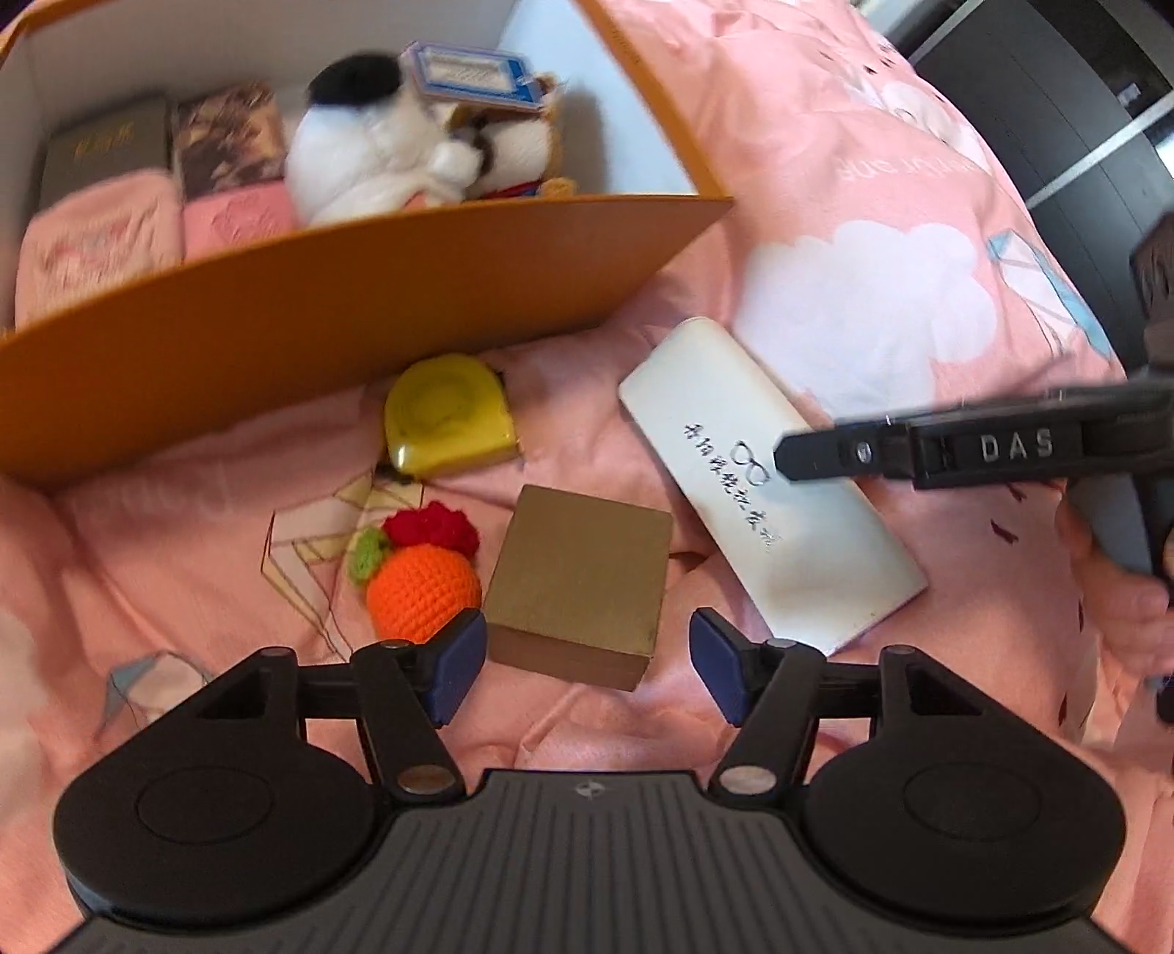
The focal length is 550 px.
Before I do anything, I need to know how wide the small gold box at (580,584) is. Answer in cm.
roughly 5.7 cm

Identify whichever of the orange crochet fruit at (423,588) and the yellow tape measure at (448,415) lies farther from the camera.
the yellow tape measure

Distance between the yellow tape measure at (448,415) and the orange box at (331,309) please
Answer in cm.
roughly 7.4 cm

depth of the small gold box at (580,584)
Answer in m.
roughly 0.180 m

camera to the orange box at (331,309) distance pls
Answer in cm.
roughly 14.6 cm

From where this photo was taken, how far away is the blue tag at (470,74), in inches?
roughly 6.8 in

